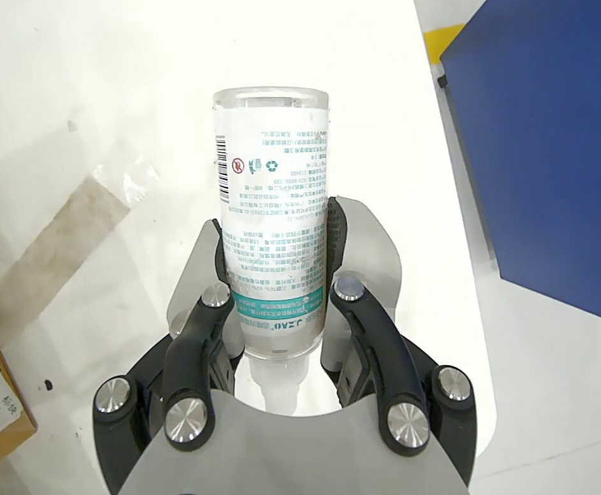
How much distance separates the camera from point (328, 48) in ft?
0.75

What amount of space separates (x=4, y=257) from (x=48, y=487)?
0.22 m

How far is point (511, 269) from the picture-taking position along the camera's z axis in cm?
78.3

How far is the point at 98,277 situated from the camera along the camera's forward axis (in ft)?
0.87

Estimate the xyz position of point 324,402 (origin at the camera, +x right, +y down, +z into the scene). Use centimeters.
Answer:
(1.7, 13.0, 26.8)

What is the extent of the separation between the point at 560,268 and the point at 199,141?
0.71 metres

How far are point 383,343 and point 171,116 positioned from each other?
247 millimetres

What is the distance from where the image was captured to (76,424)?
28.5 cm

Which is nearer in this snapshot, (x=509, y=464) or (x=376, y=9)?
(x=376, y=9)

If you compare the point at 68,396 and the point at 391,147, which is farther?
the point at 68,396

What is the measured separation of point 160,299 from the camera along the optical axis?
265 millimetres

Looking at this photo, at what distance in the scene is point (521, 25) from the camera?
1.384 ft

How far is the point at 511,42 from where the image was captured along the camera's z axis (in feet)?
1.50

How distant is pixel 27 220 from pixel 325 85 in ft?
0.91

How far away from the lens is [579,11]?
0.33 m

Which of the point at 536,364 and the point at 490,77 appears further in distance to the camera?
the point at 536,364

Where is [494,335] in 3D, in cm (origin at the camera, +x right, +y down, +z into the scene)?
(56.5, 26.6, 90.2)
